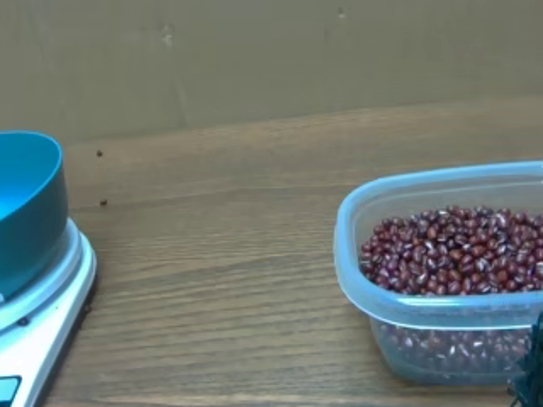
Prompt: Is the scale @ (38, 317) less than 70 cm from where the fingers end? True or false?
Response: True

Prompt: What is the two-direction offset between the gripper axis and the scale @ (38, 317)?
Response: Left: 14.8 cm / down: 18.5 cm

